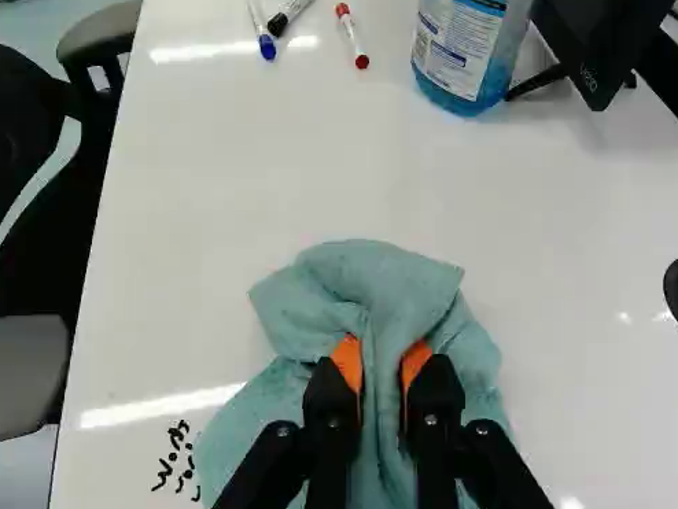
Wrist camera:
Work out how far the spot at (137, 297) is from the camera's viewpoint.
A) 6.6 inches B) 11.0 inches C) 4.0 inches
B
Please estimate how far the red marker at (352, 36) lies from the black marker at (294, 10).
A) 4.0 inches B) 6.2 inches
A
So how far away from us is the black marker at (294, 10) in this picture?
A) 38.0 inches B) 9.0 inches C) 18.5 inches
C
